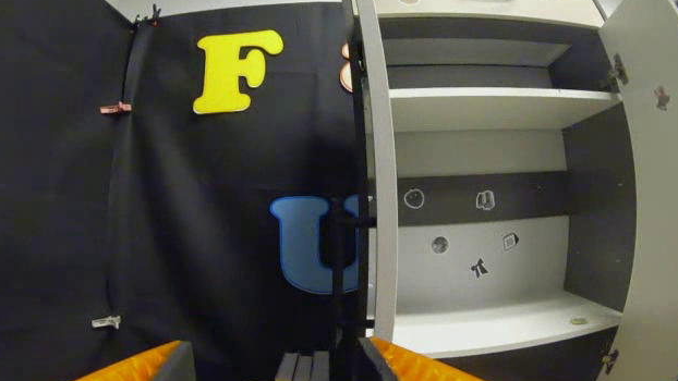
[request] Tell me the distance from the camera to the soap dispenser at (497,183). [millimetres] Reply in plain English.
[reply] No soap dispenser in view, so I can't say.
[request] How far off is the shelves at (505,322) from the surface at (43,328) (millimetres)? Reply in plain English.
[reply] Straight line: 1008mm.
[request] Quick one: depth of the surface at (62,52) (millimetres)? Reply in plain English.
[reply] Roughly 636mm from the viewpoint.
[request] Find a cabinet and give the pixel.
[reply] (494,110)
